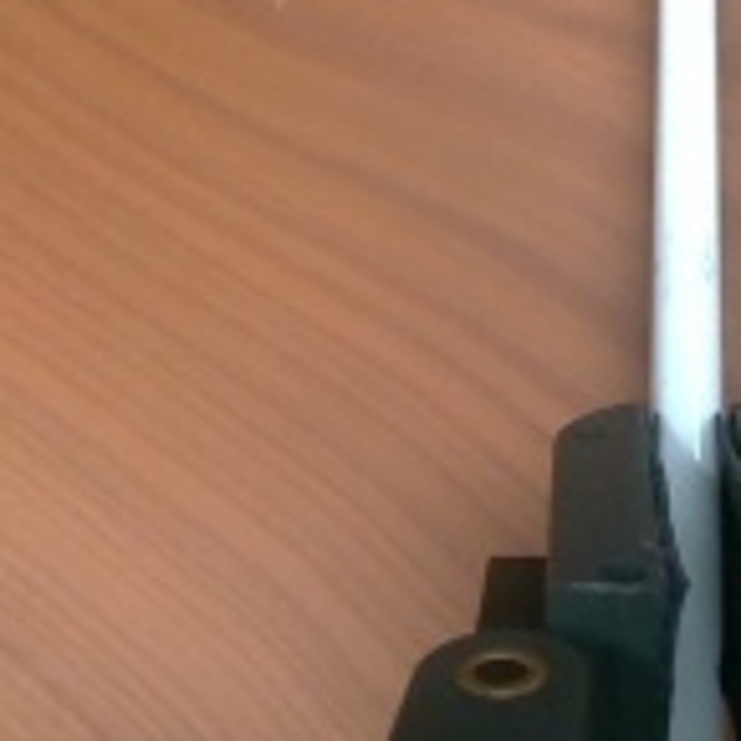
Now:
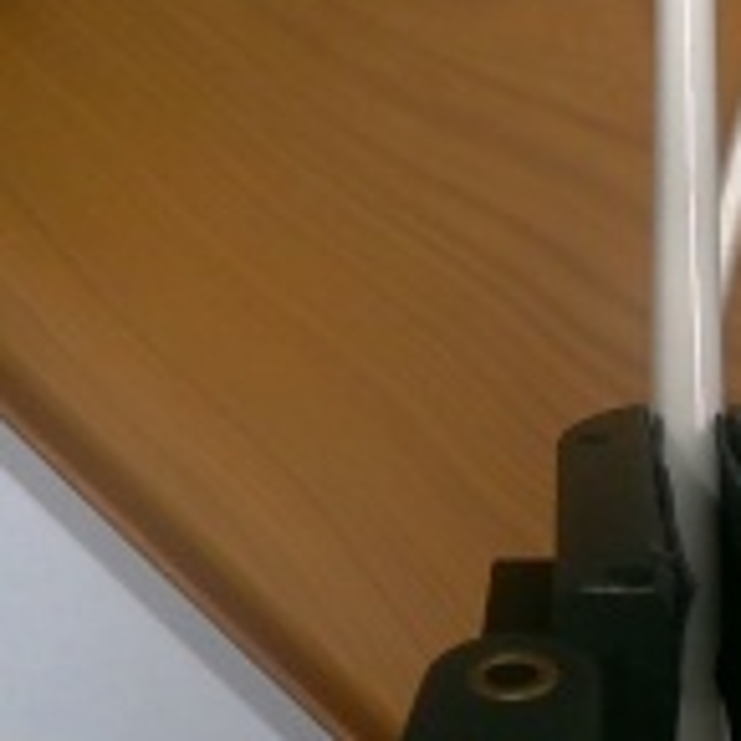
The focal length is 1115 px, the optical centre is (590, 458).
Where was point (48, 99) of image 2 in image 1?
out of view
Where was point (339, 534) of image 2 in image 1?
out of view
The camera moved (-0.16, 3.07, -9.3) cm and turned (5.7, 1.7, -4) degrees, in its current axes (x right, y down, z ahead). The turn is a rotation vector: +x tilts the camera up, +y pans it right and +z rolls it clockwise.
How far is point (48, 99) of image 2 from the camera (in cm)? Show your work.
Same point in image 1: out of view, so can't triangulate
Depth by eye ≈ 21.9 cm
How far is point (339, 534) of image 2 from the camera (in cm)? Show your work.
Same point in image 1: out of view, so can't triangulate
Depth by eye ≈ 19.9 cm
